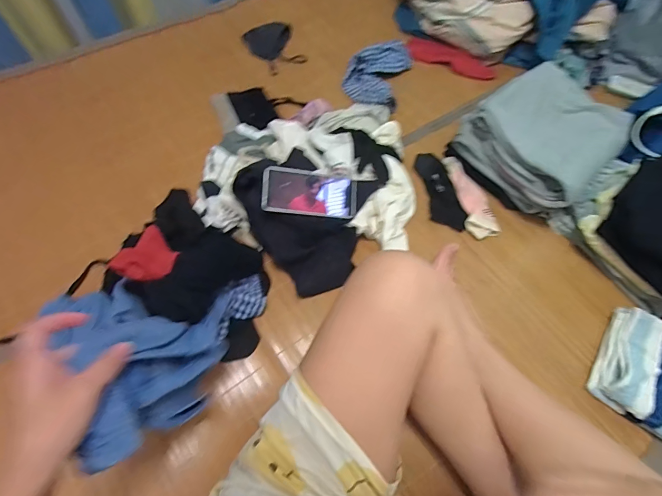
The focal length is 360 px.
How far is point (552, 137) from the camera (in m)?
0.688
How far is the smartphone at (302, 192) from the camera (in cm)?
65.2
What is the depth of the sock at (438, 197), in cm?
77.1
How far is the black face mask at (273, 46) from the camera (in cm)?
100.1
